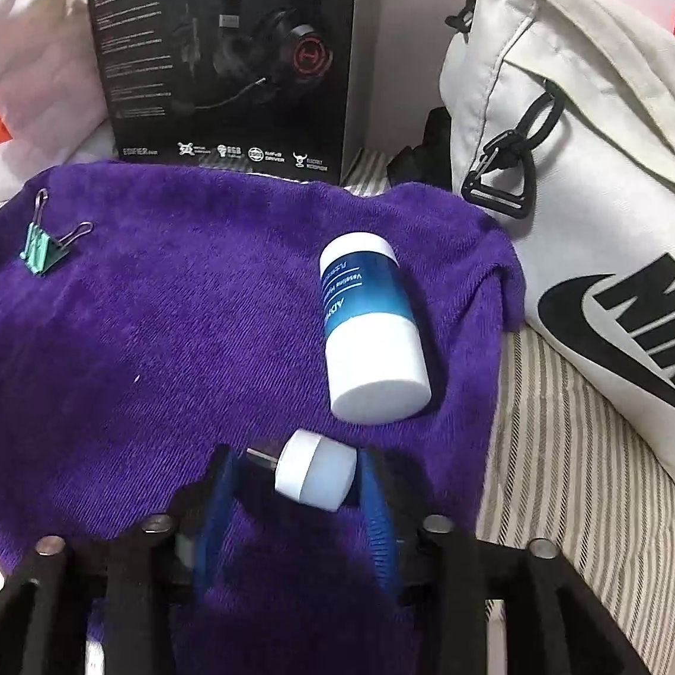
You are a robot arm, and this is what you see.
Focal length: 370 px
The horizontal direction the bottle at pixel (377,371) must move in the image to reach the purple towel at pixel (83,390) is left.
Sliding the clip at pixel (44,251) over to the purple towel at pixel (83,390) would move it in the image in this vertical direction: down.
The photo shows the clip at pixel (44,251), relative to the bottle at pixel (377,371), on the left.
